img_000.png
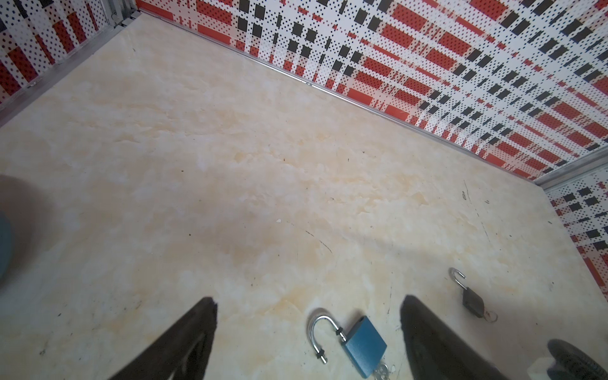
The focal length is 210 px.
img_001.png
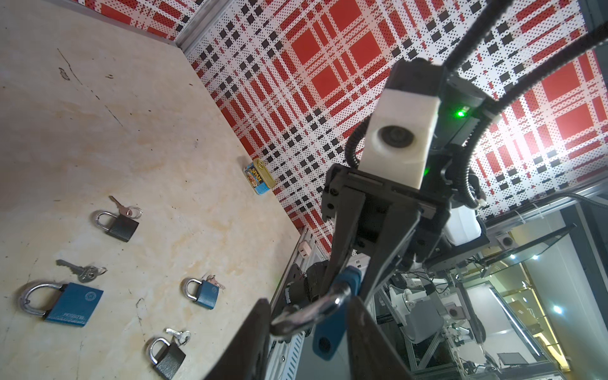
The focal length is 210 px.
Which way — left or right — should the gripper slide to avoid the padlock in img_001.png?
right

